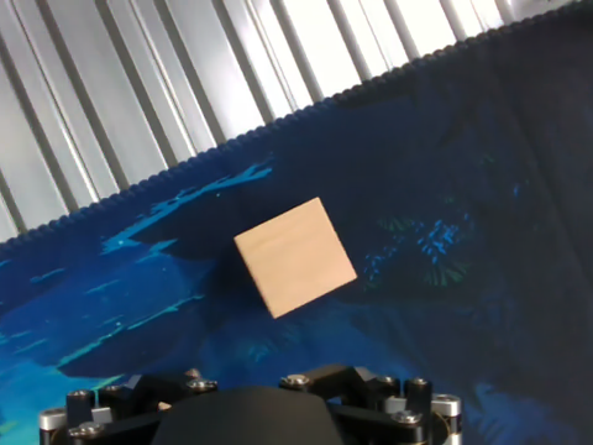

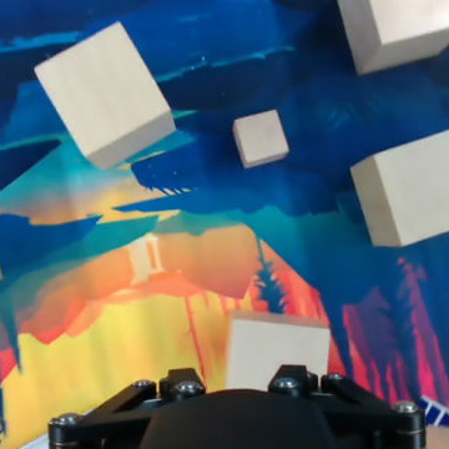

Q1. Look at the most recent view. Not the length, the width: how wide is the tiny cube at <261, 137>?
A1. roughly 31 mm

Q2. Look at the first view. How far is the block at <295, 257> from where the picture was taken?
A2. Maybe 361 mm.

